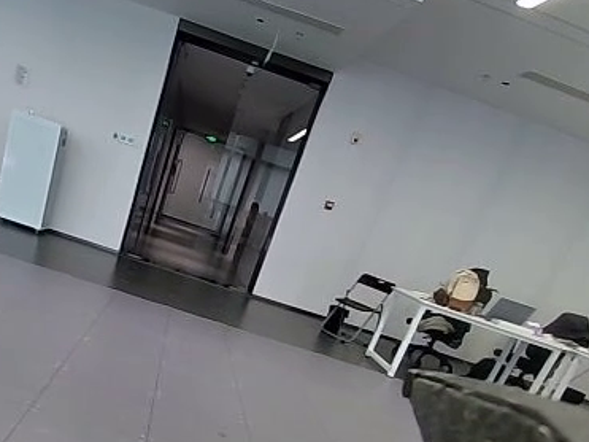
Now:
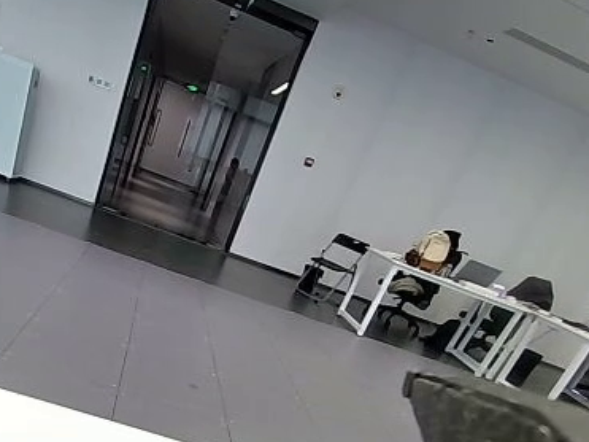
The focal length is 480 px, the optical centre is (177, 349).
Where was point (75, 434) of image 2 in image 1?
out of view
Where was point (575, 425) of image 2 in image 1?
on the gripper
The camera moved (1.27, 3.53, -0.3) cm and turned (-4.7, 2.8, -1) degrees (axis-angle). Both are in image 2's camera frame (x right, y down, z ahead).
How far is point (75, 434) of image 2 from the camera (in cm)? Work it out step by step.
In image 1: out of view, so can't triangulate
Depth: about 38.1 cm
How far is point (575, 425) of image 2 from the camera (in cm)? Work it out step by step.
In image 1: it moves with the camera, so can't triangulate
Depth: about 6.3 cm
